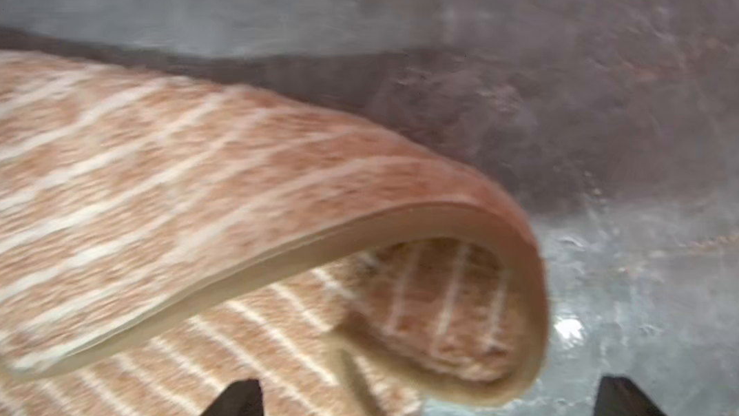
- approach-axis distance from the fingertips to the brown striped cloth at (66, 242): 68 millimeters.
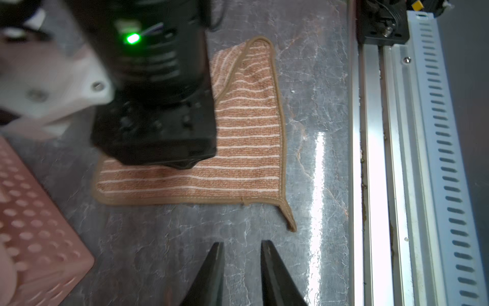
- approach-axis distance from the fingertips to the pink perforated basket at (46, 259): 32 millimeters.
